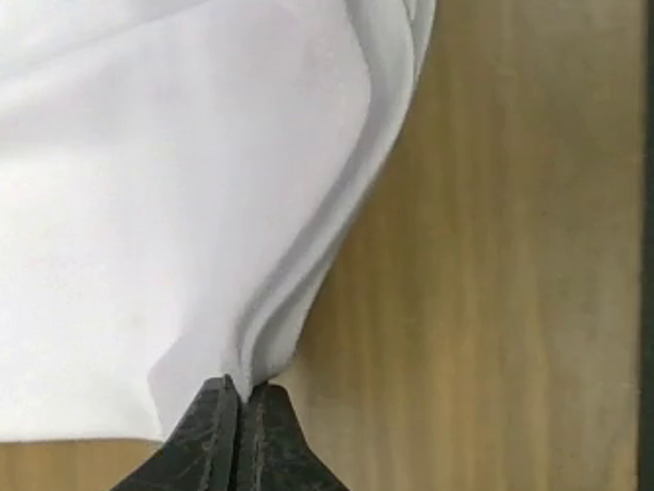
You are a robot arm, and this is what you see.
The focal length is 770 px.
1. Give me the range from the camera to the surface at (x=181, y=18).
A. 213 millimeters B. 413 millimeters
A
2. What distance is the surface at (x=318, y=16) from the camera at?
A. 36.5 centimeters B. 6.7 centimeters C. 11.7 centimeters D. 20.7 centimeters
D
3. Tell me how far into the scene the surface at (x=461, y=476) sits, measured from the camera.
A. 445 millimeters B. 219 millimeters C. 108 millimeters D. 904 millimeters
B
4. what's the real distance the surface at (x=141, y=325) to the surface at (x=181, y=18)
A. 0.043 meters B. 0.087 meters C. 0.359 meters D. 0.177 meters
B
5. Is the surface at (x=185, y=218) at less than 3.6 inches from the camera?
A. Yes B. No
B
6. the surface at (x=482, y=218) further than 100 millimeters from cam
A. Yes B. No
A
